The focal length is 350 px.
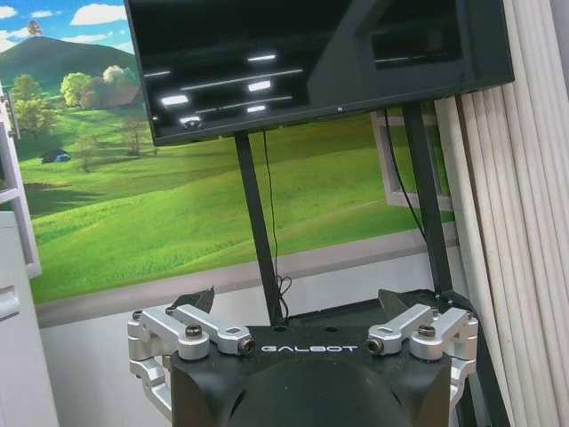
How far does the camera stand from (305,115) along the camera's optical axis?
894mm

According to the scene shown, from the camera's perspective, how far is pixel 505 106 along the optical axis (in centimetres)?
101.2

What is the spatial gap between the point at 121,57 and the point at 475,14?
1051mm

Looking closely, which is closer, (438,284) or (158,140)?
(158,140)

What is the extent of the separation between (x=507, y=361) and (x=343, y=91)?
3.035 feet

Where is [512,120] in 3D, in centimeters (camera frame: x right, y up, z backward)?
(68.1, 28.1, -101.1)

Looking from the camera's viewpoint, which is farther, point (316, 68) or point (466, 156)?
point (466, 156)

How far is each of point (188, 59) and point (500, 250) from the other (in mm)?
1019

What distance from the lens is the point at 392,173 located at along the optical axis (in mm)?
1151

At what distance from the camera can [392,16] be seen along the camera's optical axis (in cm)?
89.1

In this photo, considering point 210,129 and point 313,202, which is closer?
point 210,129

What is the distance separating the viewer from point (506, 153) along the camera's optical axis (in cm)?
101.5

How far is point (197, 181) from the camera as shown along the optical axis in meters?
1.141

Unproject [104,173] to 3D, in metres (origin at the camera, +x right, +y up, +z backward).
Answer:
(-0.575, 0.138, -1.134)

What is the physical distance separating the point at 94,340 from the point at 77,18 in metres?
1.057

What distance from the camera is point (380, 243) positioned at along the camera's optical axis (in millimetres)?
1159

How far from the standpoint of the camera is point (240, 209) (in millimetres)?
1146

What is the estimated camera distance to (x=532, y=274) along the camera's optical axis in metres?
1.030

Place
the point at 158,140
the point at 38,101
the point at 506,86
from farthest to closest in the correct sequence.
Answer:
the point at 38,101, the point at 506,86, the point at 158,140

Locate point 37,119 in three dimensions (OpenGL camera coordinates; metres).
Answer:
(-0.790, 0.315, -1.125)

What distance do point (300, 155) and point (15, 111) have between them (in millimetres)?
937

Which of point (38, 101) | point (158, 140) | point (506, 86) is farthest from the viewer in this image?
point (38, 101)

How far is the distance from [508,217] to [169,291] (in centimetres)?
108.0
